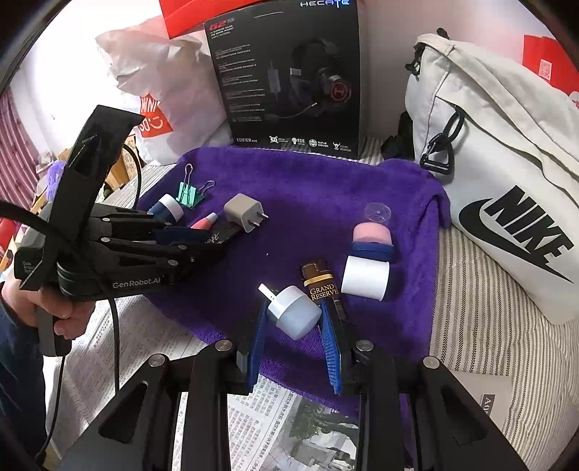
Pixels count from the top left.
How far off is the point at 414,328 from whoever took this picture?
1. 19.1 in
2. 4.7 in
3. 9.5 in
2
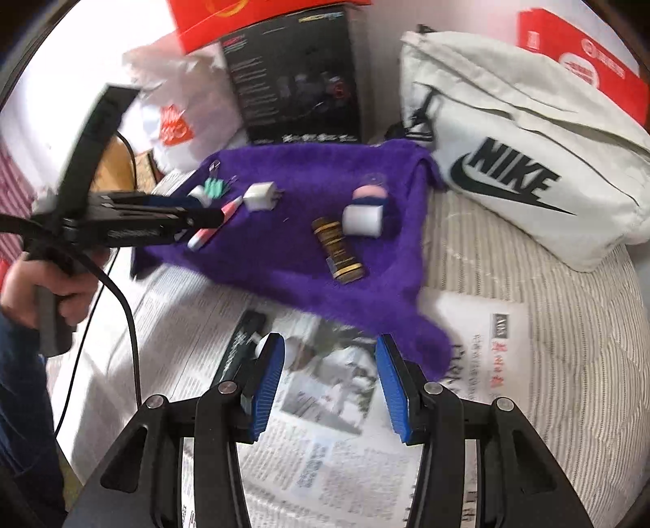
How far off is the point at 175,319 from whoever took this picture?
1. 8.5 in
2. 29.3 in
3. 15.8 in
1
